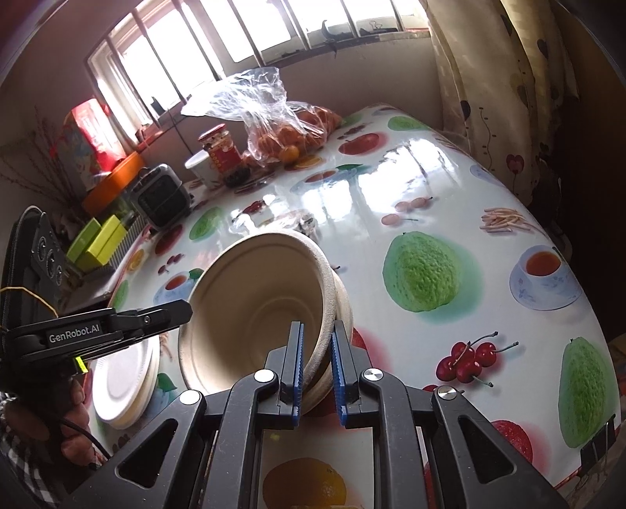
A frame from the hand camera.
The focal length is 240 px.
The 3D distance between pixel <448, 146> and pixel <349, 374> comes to 37.2 cm.
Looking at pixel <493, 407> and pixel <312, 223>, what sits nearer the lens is pixel <493, 407>.
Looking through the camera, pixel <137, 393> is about 18.8 cm away.
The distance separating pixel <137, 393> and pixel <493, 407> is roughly 33.5 cm.
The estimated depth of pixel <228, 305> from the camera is 19.0 cm.
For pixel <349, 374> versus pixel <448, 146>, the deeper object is pixel <448, 146>.
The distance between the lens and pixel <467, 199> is 22.6 cm.
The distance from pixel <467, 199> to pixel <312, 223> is 19.4 cm.
